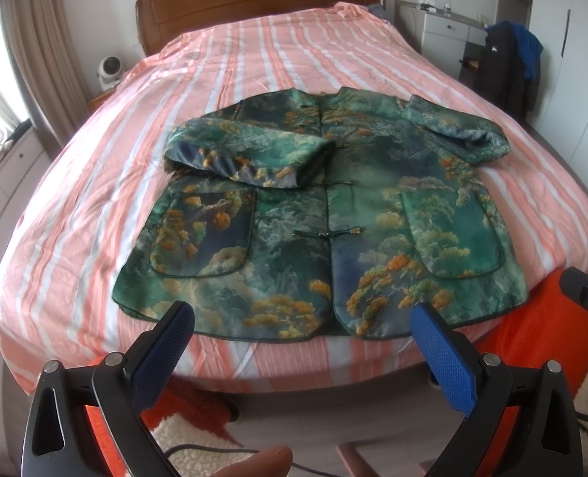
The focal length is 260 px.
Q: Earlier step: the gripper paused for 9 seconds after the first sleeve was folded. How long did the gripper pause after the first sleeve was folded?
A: 9 seconds
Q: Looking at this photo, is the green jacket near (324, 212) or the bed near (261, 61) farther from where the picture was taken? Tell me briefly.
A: It would be the bed.
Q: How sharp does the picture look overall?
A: The picture looks soft and slightly hazy rather than crisp.
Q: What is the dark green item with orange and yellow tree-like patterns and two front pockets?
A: It is a patterned jacket laid out on the bed.
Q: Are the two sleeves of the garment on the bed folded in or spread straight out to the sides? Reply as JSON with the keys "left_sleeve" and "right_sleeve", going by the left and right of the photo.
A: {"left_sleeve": "folded in", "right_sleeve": "folded in"}
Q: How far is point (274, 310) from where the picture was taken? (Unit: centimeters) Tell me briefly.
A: Close to 28 cm.
